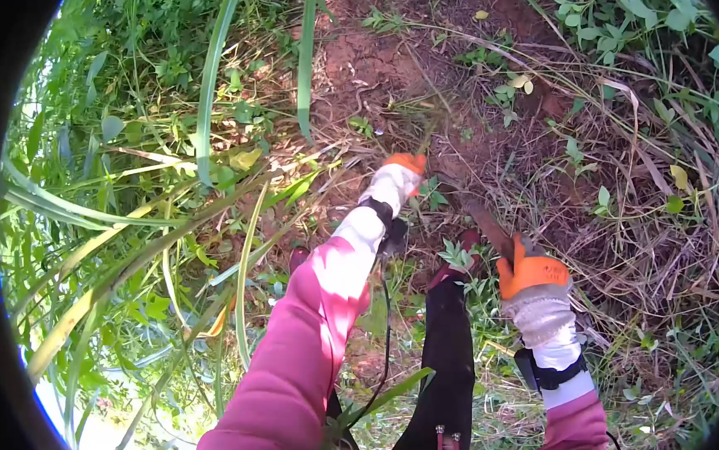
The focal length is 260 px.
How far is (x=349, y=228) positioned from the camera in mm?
347

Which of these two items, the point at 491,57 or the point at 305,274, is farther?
the point at 491,57

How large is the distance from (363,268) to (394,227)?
115 millimetres

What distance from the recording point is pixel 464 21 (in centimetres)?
48.4

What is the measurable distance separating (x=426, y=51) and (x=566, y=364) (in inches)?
29.34

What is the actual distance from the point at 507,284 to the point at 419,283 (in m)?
0.53

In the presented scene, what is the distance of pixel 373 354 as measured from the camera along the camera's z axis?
3.666 ft

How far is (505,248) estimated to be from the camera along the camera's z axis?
353 millimetres

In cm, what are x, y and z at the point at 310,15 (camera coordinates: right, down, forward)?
(-3.6, -13.6, 12.2)

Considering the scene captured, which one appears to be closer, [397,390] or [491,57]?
[397,390]

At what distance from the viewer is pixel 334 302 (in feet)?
0.90

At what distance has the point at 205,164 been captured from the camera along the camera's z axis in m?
0.19

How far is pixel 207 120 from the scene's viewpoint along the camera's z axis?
0.16 meters

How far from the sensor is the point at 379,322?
0.95 metres

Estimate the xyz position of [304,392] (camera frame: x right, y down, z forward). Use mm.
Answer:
(-48, 136, 171)

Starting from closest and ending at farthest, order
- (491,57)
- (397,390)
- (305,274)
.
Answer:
(305,274) → (397,390) → (491,57)

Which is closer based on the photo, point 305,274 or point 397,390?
point 305,274

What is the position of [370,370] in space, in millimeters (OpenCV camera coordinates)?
(41, 743, 1148)

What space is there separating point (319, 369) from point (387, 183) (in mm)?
296

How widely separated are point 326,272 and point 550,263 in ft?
0.91

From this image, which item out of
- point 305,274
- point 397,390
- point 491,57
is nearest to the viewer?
point 305,274

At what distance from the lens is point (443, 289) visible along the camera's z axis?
27.41 inches

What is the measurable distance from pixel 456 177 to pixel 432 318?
396 mm
